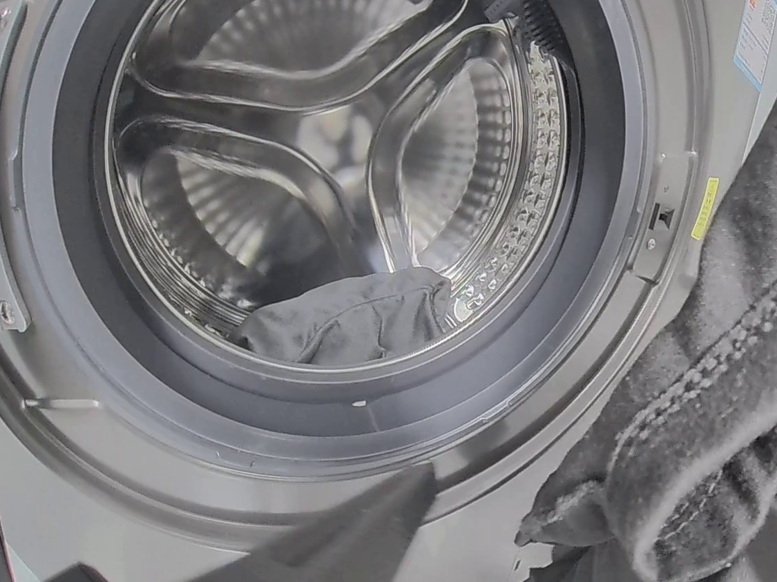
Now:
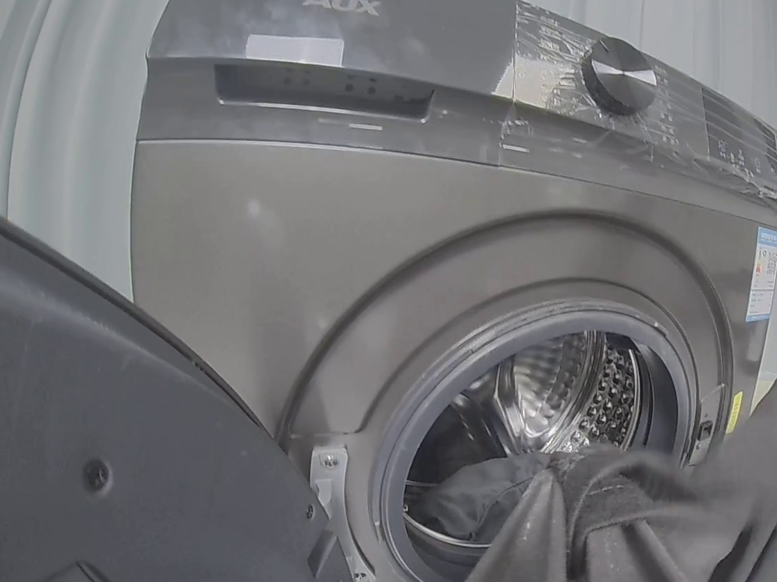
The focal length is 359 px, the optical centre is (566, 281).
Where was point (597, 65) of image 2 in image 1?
out of view
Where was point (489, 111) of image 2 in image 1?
out of view
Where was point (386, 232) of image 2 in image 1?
out of view
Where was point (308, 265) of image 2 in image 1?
out of view
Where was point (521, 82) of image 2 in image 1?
out of view
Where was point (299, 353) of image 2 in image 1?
out of view
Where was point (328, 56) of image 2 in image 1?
out of view
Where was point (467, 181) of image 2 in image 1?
out of view
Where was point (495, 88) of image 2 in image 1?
out of view
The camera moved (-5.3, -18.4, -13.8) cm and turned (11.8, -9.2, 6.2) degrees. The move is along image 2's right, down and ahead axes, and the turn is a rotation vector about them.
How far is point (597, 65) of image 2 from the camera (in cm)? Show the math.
Match in image 1: out of view, so can't triangulate
Depth by eye ~ 21.7 cm
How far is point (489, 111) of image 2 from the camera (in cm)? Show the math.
Match in image 1: out of view, so can't triangulate
Depth by eye ~ 19.7 cm
